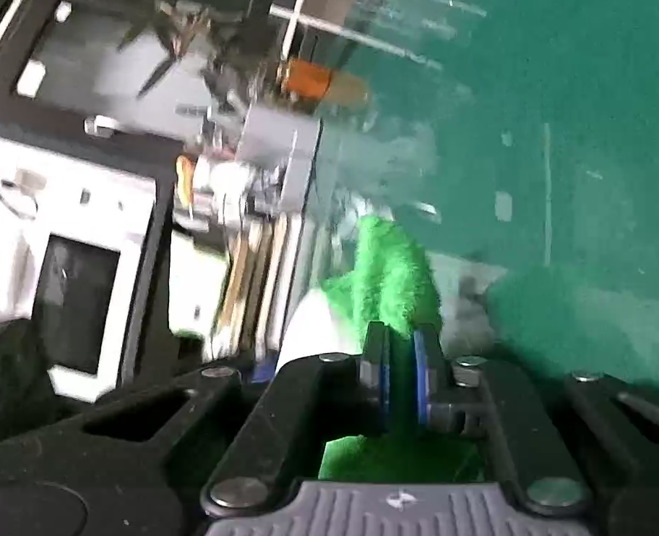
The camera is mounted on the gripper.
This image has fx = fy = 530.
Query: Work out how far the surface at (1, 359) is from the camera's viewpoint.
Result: That's 19.8 cm.
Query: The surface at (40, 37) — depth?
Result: Approximately 122.3 cm.
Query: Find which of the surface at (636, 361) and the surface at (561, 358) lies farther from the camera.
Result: That's the surface at (561, 358).
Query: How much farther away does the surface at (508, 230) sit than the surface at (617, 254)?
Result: About 5.9 cm further away.
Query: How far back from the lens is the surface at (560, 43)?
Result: That's 17.3 cm.
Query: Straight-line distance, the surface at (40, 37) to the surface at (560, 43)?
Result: ~147.2 cm
